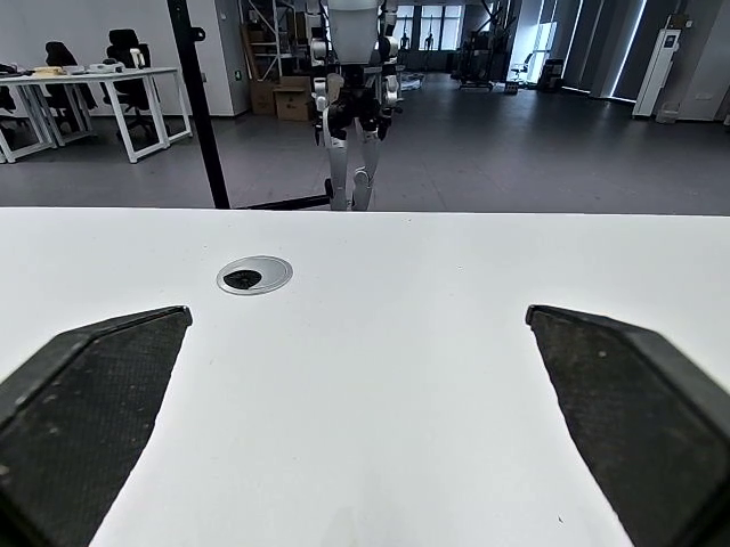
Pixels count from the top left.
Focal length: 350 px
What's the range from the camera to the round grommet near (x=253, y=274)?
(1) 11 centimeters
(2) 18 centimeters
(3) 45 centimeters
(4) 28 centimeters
4
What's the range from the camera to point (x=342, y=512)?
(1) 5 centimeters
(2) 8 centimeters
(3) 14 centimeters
3
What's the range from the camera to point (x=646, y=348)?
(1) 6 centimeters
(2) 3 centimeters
1
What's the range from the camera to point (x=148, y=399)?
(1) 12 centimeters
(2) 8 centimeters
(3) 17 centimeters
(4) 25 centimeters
2
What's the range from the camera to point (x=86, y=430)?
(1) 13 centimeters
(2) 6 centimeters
2
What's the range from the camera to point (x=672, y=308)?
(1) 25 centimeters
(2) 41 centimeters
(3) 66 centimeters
1
